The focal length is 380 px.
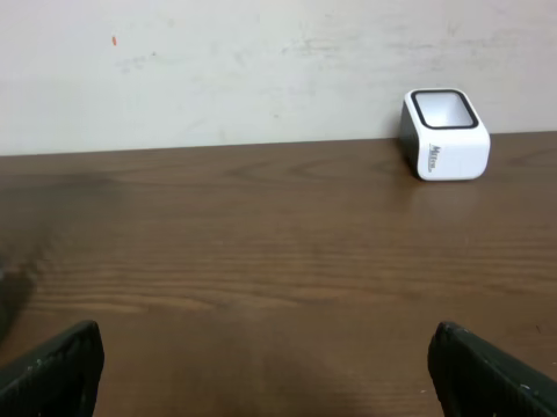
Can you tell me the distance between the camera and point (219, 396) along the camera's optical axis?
253mm

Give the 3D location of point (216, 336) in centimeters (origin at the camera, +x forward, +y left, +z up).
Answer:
(29.5, 4.9, -10.1)

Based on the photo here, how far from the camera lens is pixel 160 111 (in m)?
0.57

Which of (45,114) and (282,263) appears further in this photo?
(45,114)

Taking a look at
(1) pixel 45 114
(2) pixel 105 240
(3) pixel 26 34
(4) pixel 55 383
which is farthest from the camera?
(1) pixel 45 114

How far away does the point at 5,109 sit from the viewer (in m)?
0.56

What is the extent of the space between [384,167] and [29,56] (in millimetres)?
532

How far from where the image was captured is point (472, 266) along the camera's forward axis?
1.173 feet

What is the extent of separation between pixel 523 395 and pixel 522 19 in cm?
63.1

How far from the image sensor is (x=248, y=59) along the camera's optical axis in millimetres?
541

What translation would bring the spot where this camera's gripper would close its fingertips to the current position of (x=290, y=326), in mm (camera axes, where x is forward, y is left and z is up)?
(207, -15, -60)

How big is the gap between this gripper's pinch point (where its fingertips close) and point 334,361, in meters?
0.20

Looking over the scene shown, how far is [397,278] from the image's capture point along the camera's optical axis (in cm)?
34.7

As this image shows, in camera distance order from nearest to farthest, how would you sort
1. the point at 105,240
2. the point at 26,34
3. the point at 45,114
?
the point at 105,240, the point at 26,34, the point at 45,114

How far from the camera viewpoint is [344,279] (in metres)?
0.35

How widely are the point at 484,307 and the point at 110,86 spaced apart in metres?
0.55

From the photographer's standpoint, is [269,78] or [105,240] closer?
[105,240]

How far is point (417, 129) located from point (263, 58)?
0.24 m

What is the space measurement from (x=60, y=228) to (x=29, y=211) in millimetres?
71

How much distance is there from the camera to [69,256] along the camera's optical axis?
37.9cm

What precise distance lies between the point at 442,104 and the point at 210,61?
32.6 centimetres

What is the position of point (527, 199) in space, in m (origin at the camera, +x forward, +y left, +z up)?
(0.456, -0.295, 0.010)

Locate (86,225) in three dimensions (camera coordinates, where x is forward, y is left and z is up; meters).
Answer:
(0.427, 0.223, -0.020)

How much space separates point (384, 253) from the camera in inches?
14.83

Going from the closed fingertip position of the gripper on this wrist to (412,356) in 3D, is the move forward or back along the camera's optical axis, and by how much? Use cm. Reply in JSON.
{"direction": "forward", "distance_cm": 18.3}

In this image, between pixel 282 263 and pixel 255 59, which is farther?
pixel 255 59

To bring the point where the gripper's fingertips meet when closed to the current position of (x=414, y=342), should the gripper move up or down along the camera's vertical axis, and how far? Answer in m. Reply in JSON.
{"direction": "down", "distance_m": 0.068}
